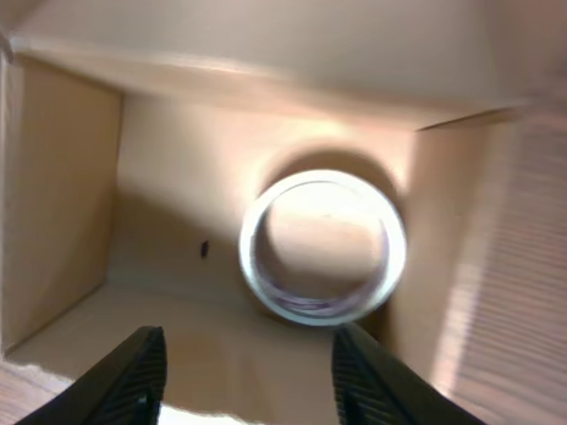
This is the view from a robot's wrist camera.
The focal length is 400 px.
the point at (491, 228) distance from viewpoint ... 24.8 cm
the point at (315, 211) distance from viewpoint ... 24.9 cm
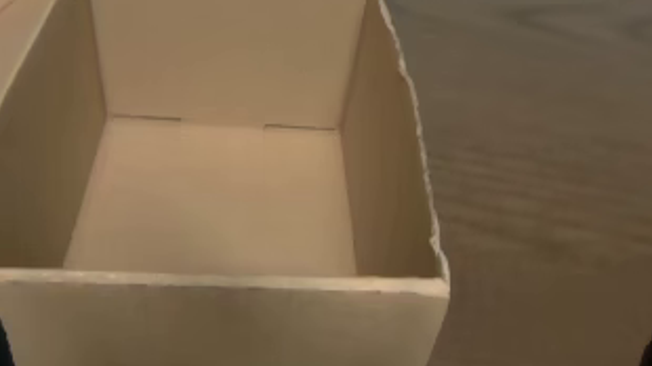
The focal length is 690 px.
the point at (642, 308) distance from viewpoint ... 32.5 cm
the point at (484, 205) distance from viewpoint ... 36.1 cm
